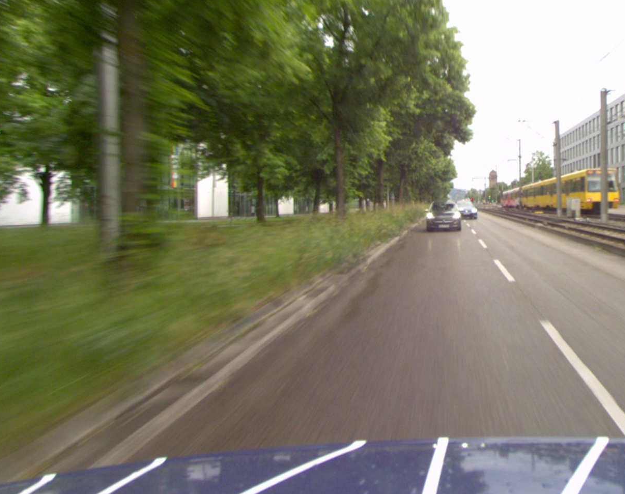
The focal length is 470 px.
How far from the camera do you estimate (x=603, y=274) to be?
28.1 ft

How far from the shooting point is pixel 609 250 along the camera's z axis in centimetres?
1081

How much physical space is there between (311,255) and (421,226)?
19.9 m

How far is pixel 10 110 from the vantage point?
11303 mm

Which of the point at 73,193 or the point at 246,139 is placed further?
the point at 73,193

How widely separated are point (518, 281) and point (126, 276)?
645 centimetres

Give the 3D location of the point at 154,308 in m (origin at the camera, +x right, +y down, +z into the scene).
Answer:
(-1.28, 0.52, 4.80)

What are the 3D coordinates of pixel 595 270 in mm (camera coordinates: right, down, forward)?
(6115, 582, 9118)

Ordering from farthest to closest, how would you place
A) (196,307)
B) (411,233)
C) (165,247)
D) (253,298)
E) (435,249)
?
(411,233) > (435,249) > (253,298) > (165,247) > (196,307)

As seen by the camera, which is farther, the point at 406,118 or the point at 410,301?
the point at 406,118

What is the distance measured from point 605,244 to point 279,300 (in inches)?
408

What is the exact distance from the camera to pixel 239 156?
832 inches

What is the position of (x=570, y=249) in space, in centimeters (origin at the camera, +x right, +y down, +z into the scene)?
(785, 15, 1293)

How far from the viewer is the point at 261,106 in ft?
51.7

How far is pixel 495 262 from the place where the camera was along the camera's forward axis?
36.7ft

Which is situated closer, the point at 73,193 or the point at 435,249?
the point at 435,249

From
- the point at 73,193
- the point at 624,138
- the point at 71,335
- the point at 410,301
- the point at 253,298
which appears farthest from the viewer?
the point at 624,138

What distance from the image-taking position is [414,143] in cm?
2811

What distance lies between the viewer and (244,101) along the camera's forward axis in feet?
51.5

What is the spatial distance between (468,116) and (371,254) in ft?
41.8

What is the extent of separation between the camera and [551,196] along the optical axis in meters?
43.4

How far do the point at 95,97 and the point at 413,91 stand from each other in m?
8.94

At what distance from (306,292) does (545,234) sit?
1342cm
